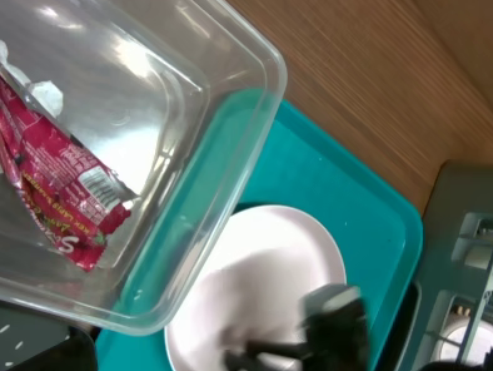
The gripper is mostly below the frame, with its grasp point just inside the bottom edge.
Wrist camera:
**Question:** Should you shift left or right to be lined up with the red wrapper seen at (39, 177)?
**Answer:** left

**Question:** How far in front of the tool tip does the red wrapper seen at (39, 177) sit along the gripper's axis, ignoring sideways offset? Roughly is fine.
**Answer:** 16 centimeters

